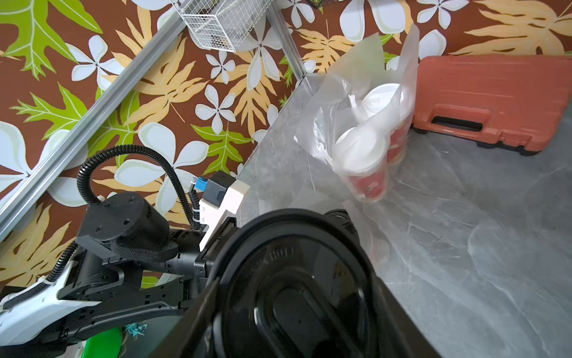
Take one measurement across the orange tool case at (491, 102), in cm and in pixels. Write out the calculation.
True span ≈ 19.8 cm
Edges: (491, 147), (493, 54)
Span in the image = √((493 − 491)² + (147 − 54)²) = 93 px
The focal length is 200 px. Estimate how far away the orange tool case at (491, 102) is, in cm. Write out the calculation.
Distance from the camera = focal length × true span / span in the image = 200 × 19.8 / 93 = 42.6 cm
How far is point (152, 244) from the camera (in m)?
0.24
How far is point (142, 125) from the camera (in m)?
0.54
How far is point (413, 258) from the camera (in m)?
0.39
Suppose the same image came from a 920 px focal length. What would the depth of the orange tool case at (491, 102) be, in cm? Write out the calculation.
Distance from the camera = focal length × true span / span in the image = 920 × 19.8 / 93 = 195.9 cm
